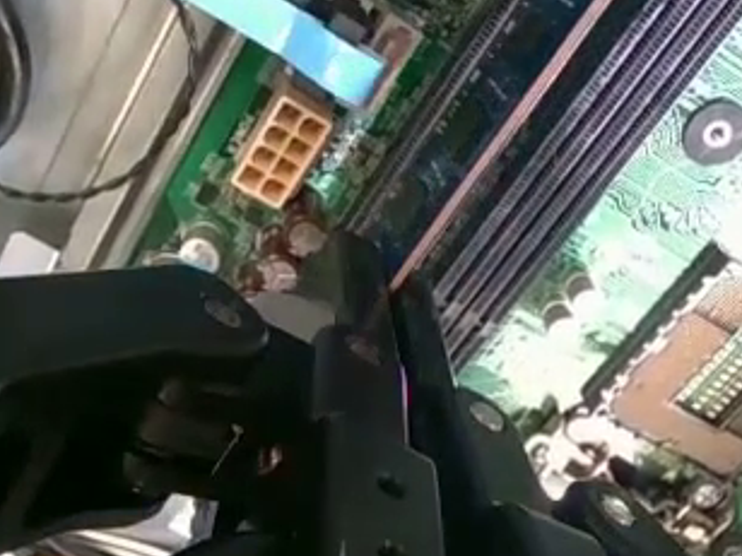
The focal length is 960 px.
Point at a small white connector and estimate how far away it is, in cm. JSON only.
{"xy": [283, 148], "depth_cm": 16.0}
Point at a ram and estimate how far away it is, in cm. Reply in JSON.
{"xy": [540, 75], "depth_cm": 15.7}
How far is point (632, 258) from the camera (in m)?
0.18
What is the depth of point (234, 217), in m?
0.17
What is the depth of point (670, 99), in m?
0.16
